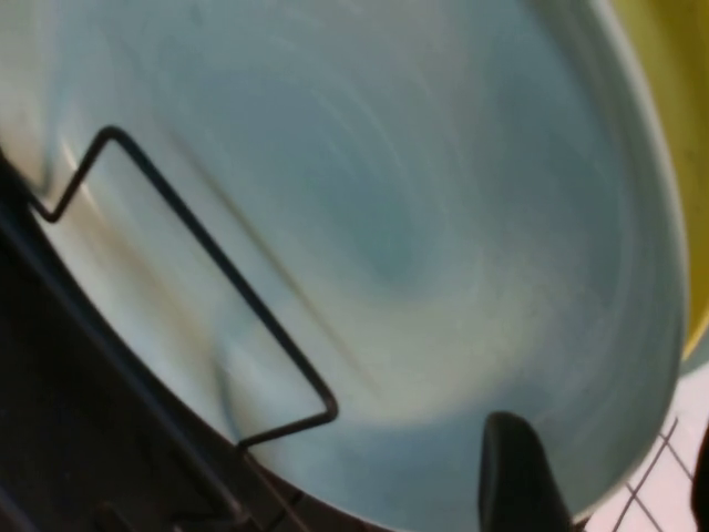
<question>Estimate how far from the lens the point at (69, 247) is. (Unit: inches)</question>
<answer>Looks like 8.4 inches.</answer>
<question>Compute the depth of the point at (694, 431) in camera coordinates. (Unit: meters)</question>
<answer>I'd say 0.406 meters.</answer>
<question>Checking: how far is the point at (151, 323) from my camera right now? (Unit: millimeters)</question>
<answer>Roughly 215 millimeters.</answer>
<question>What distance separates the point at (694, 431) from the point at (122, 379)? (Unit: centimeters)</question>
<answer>The distance is about 33.8 centimeters.</answer>
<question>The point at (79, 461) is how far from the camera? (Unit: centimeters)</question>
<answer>I'd estimate 22.9 centimeters.</answer>
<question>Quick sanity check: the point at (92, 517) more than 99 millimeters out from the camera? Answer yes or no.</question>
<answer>yes</answer>
